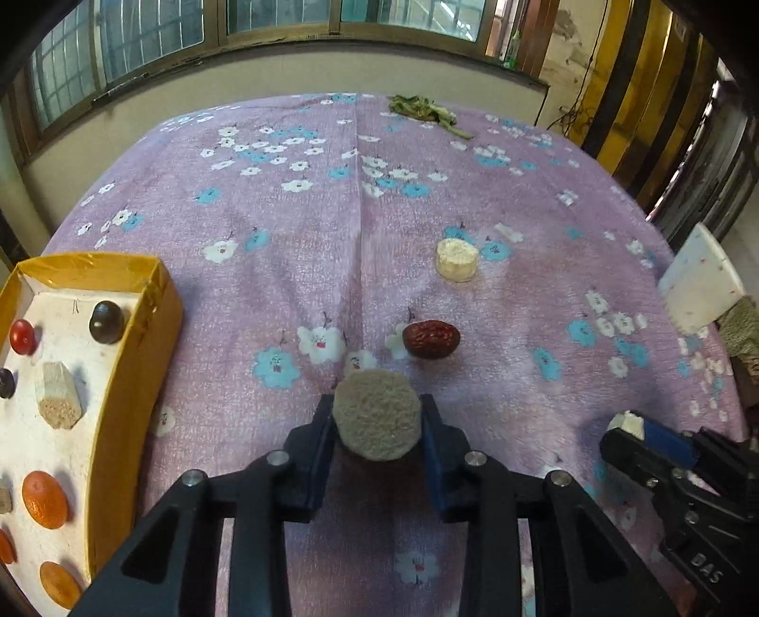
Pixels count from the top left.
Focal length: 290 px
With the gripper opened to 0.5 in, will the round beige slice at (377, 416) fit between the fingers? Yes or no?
No
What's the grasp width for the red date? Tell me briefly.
About 0.8 in, judging by the image.
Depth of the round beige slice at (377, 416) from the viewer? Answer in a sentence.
It's roughly 3.9 in from the lens.
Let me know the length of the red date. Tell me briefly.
Estimated 1.1 in.
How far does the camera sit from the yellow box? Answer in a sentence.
It's 3.9 in away.
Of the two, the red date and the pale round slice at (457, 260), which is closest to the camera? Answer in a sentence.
It's the red date.
